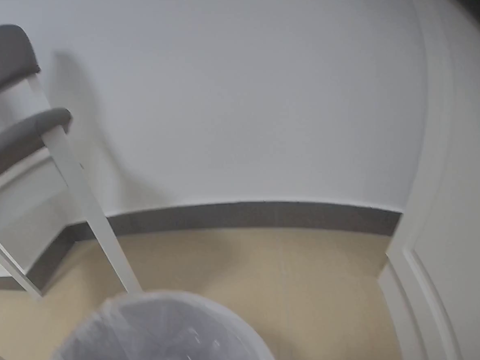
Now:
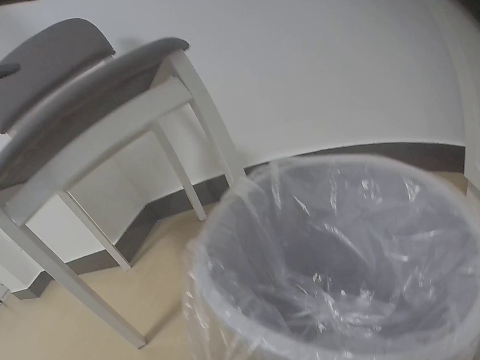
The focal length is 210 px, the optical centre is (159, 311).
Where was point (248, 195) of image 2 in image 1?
[94, 325]
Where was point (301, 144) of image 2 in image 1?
[221, 192]
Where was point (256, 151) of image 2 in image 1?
[175, 193]
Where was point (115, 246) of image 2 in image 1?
[26, 275]
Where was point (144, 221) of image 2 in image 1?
[61, 244]
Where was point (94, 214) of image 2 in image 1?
[6, 242]
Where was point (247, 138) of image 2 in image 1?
[168, 179]
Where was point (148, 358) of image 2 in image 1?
out of view
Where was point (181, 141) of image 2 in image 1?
[101, 171]
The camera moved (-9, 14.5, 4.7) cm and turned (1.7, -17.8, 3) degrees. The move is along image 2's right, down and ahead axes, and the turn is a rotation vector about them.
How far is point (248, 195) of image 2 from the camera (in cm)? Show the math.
Same point in image 1: (94, 325)
Lens distortion: too large to triangulate
Estimated depth ≈ 19.2 cm
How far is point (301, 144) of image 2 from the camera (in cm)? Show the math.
Same point in image 1: (221, 192)
Lens distortion: too large to triangulate
Estimated depth ≈ 44.1 cm
